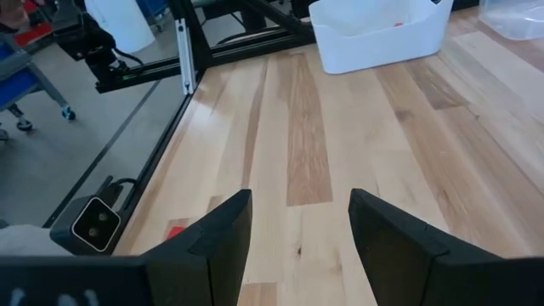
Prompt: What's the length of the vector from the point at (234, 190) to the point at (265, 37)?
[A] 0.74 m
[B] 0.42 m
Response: B

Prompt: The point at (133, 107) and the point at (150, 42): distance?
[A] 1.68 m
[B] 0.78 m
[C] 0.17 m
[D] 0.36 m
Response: A

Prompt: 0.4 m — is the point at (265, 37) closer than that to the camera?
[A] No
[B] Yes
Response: A

